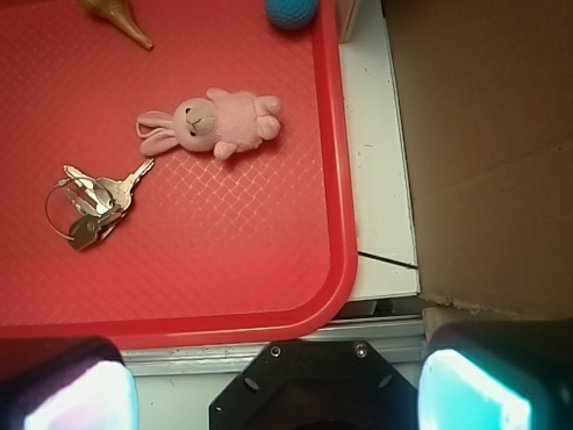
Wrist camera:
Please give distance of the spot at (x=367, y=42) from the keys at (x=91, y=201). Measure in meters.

0.257

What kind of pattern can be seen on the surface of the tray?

The tray has a fine crisscross, diamond-like pattern.

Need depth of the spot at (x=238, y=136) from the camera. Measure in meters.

0.280

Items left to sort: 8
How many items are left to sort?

There are 8 items left to sort.

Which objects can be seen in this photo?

Stuffed rabbit, keys, blue ball, tan tapered object, tray, cardboard

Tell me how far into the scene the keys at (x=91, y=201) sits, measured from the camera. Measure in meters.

0.288

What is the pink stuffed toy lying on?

The pink stuffed toy is lying on a red tray.

